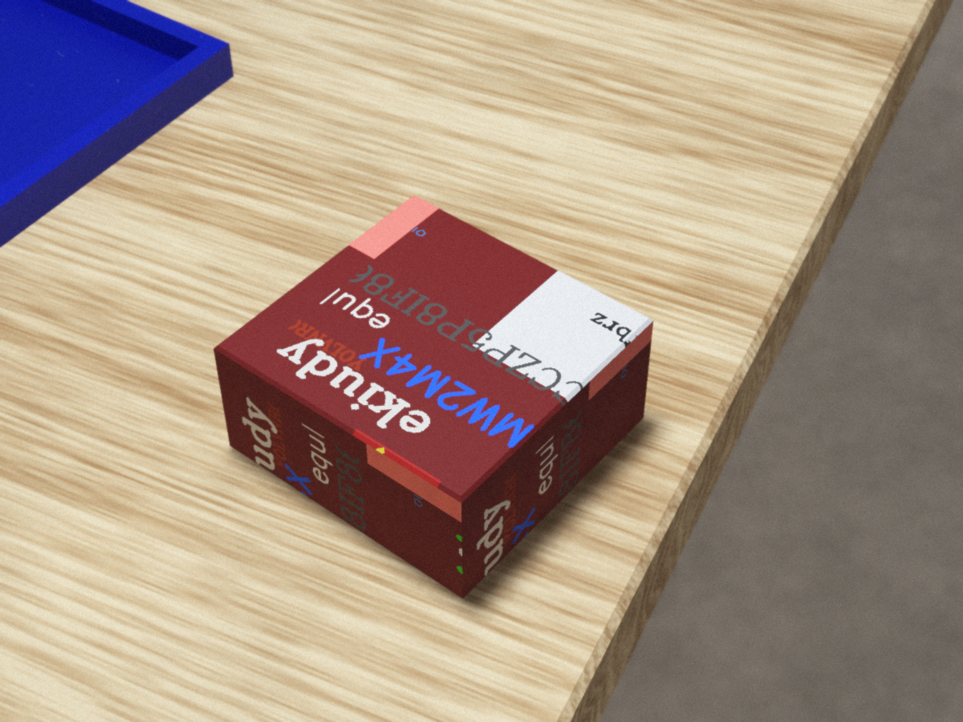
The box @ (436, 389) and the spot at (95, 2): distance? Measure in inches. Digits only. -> 8.2
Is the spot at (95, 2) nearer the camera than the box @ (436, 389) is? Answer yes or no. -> No
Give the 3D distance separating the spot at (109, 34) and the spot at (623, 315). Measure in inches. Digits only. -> 8.3
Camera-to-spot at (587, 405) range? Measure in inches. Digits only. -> 13.5
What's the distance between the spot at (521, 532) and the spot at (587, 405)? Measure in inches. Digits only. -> 1.2
